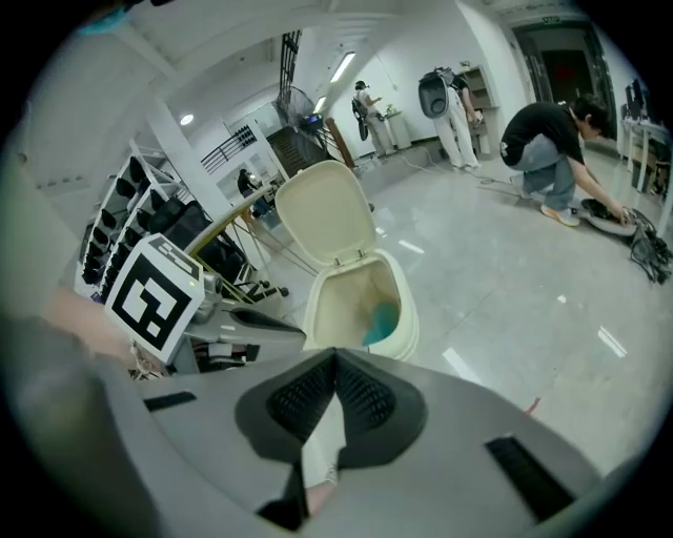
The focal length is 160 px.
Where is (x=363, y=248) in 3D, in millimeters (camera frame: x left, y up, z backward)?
(-61, 56, -392)

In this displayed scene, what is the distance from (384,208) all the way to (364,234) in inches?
53.30

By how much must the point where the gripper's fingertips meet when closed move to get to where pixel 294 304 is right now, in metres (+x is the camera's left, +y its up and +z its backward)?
(0.300, -0.180, -0.965)

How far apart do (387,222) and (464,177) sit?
3.626 ft

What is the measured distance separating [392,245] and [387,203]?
0.81 meters

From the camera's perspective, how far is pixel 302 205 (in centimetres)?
32.7

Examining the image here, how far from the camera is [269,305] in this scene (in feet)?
3.90

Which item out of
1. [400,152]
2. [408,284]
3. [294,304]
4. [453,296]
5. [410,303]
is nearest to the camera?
[410,303]

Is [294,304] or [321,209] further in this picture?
[294,304]

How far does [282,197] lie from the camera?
0.31 metres

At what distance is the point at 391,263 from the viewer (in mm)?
339

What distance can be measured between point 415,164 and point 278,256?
2376 millimetres

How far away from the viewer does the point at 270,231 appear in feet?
6.28

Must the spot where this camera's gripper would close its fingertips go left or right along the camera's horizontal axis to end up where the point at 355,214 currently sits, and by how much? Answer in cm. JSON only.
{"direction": "right", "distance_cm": 4.5}

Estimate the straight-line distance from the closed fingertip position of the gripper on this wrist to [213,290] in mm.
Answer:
131

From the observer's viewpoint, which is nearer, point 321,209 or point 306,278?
point 321,209

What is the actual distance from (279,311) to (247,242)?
48.17 inches

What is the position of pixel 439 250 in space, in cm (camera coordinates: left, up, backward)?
(-56.5, 11.5, -80.8)

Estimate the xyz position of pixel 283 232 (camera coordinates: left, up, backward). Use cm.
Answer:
(71.6, 49.1, -194.7)

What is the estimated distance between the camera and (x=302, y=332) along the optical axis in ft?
0.60

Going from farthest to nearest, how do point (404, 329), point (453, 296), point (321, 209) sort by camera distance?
point (453, 296) → point (321, 209) → point (404, 329)

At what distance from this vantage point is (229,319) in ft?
0.45

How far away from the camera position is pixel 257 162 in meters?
4.99

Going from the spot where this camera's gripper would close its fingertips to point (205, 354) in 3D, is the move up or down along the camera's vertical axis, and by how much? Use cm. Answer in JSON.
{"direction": "down", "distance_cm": 2.6}

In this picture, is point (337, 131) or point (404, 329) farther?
point (337, 131)

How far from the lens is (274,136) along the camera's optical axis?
3.88 metres

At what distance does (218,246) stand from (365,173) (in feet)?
6.17
